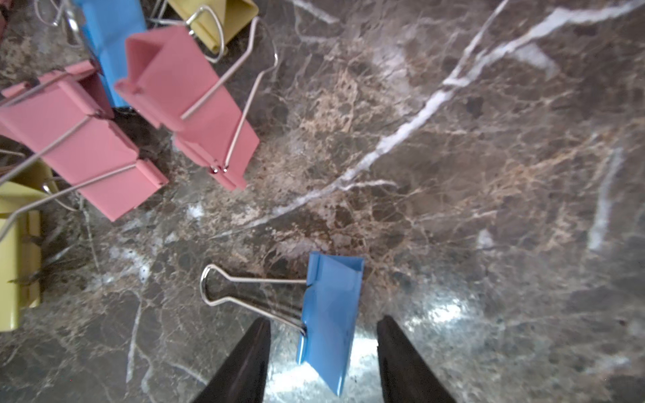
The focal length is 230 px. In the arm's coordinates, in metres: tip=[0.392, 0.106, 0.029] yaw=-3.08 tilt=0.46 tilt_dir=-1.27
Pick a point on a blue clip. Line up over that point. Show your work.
Blue clip: at (337, 316)
Where the gripper would land: (322, 324)
Error right in the picture ≈ 0.006 m
Error up in the picture ≈ 0.005 m
Picture right, in the arm's axes = (cos(yaw), sin(yaw)) = (cos(-3.08), sin(-3.08)) = (-0.998, -0.062)
Picture up, in the arm's axes = (-sin(yaw), cos(yaw)) = (0.062, -0.998)
Move = error right × picture right + error up × picture up = 0.006 × (-0.998, -0.062) + 0.005 × (0.062, -0.998) = (-0.006, -0.005) m
New position = tip + move = (0.392, 0.106) + (-0.006, -0.005) = (0.386, 0.101) m
Length of the move = √((-0.006)² + (-0.005)²) = 0.008 m
Lined up to begin with (within 0.02 m)? 0.008 < 0.02, so yes
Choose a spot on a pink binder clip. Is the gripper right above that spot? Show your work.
Pink binder clip: at (171, 84)
Where the gripper would land: (322, 324)
Error right in the picture ≈ -0.041 m
Error up in the picture ≈ 0.083 m
Picture right, in the arm's axes = (cos(yaw), sin(yaw)) = (cos(-3.08), sin(-3.08)) = (-0.998, -0.062)
Picture up, in the arm's axes = (-sin(yaw), cos(yaw)) = (0.062, -0.998)
Move = error right × picture right + error up × picture up = -0.041 × (-0.998, -0.062) + 0.083 × (0.062, -0.998) = (0.046, -0.080) m
New position = tip + move = (0.392, 0.106) + (0.046, -0.080) = (0.438, 0.026) m
Length of the move = √(0.046² + (-0.080)²) = 0.092 m
Lined up (within 0.02 m)? 0.092 ≥ 0.02, so no
